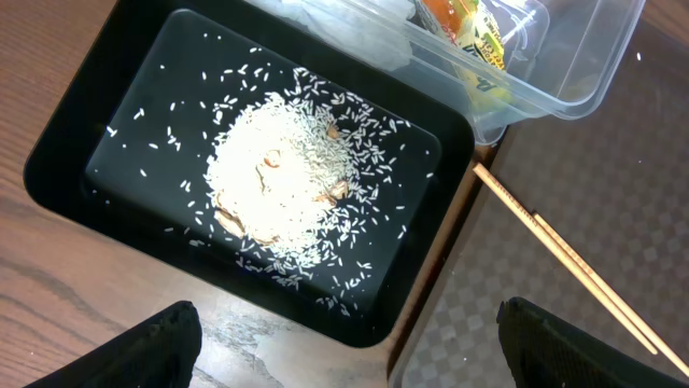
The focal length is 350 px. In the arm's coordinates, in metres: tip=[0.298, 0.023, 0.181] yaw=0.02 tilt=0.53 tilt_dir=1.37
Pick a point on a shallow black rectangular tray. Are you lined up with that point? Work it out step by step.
Shallow black rectangular tray: pixel (58, 182)
Going straight down, the gripper lands at: (315, 249)
Error right in the image ≈ -0.187 m
Error up in the image ≈ 0.049 m
Image right, in the arm's axes = (cos(yaw), sin(yaw)) = (cos(0.02), sin(0.02)) = (1.000, 0.020)
Image up, in the arm's axes = (-sin(yaw), cos(yaw)) = (-0.020, 1.000)
Move = error right × image right + error up × image up = -0.187 × (1.000, 0.020) + 0.049 × (-0.020, 1.000) = (-0.188, 0.045) m
New position = tip + move = (0.298, 0.023) + (-0.188, 0.045) = (0.110, 0.068) m
Distance to move = √((-0.188)² + 0.045²) = 0.193 m
Lined up (within 0.02 m)? 0.193 ≥ 0.02, so no
